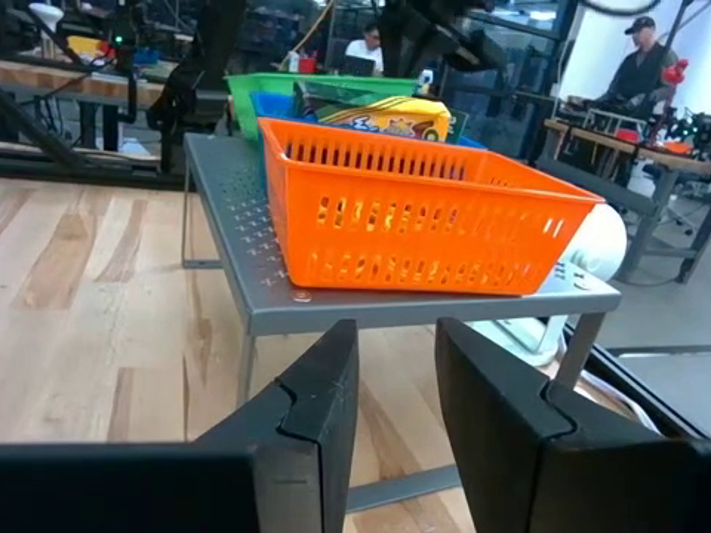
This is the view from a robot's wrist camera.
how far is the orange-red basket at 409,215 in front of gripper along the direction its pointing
around 106 millimeters

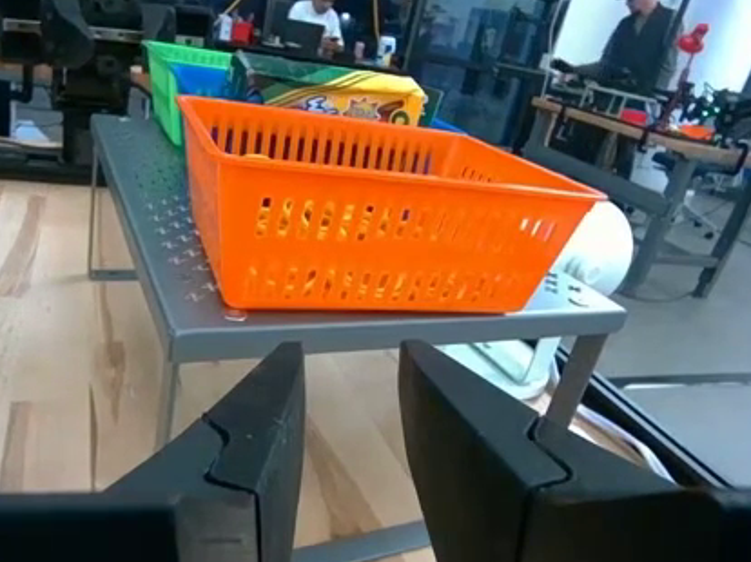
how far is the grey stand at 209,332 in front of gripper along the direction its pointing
around 80 millimeters

